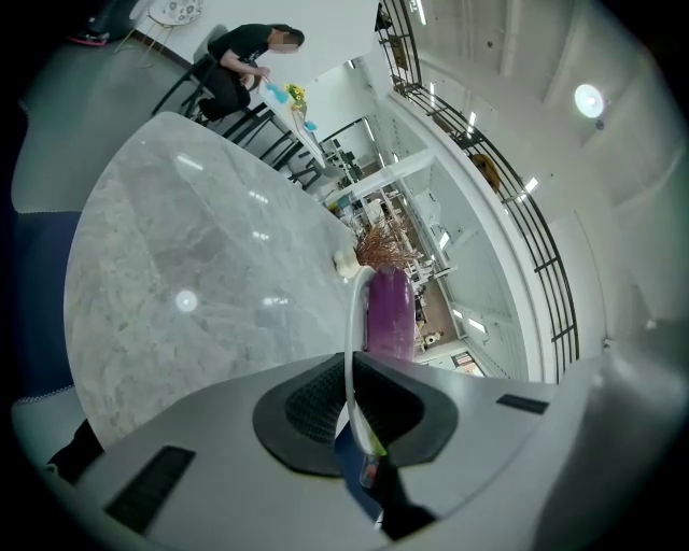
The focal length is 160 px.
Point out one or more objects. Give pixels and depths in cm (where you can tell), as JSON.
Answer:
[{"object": "plate", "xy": [352, 324]}, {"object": "eggplant", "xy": [388, 310], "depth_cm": 15.5}]

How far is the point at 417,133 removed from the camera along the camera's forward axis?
8.386 feet

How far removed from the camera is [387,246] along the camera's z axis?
470 mm

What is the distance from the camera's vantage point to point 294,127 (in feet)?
2.65

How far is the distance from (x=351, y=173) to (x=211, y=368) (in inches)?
284.25

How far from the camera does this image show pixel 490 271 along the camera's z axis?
2.71 metres

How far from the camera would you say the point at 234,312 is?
0.19 m

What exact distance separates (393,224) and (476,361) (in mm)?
6259

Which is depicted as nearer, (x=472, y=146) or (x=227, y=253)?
(x=227, y=253)

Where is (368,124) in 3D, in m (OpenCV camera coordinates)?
(0.828, -5.638, 4.821)

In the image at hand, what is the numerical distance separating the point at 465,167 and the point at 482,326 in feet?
12.11

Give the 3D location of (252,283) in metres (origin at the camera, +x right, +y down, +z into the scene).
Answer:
(-0.146, 0.015, 0.233)

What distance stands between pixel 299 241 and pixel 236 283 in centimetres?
22.7

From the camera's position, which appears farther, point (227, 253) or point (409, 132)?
point (409, 132)

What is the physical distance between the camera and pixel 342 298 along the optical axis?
0.51 metres

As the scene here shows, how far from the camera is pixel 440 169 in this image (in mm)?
2533

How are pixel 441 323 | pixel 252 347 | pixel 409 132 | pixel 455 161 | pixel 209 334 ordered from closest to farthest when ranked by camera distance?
pixel 209 334 → pixel 252 347 → pixel 455 161 → pixel 409 132 → pixel 441 323

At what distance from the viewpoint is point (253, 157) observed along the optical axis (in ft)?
1.11
